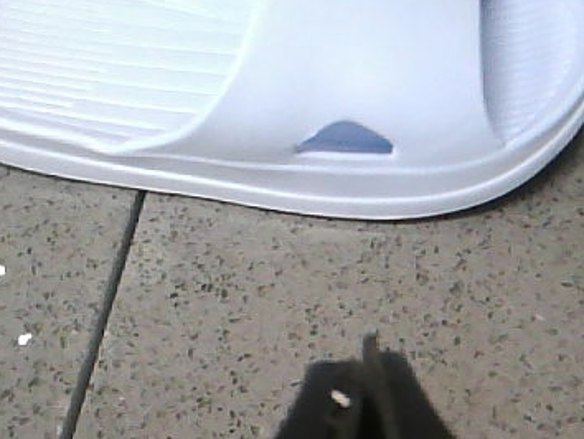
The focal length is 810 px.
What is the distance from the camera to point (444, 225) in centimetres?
26.9

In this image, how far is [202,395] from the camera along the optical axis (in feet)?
0.80

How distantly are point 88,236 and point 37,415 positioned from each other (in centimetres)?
6.1

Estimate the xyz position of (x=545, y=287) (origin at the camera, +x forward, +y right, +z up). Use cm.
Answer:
(25.3, 8.0, -2.2)

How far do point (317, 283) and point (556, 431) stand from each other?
85 millimetres

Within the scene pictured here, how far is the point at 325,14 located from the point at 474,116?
0.185 feet

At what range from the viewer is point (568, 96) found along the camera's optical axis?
25.8cm

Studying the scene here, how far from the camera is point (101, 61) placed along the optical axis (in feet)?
0.95

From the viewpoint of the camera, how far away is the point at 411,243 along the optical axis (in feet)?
0.88

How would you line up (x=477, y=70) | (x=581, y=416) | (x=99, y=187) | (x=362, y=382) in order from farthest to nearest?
1. (x=99, y=187)
2. (x=477, y=70)
3. (x=581, y=416)
4. (x=362, y=382)

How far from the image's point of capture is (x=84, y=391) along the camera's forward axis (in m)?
0.25

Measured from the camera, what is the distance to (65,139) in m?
0.27

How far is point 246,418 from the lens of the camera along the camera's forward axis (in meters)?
0.24

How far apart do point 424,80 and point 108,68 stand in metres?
0.11

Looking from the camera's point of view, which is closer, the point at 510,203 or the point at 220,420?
the point at 220,420

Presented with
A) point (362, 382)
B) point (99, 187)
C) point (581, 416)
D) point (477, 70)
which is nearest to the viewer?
point (362, 382)

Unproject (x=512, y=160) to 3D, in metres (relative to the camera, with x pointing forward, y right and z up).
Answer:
(0.255, 0.070, 0.019)

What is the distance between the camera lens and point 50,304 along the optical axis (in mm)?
267

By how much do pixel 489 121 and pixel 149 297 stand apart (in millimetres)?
122

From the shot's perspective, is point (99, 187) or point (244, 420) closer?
point (244, 420)

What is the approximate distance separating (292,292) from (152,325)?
0.04 metres

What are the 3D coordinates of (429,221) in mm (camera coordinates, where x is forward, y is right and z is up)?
(271, 46, -1)

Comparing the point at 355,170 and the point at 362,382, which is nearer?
the point at 362,382
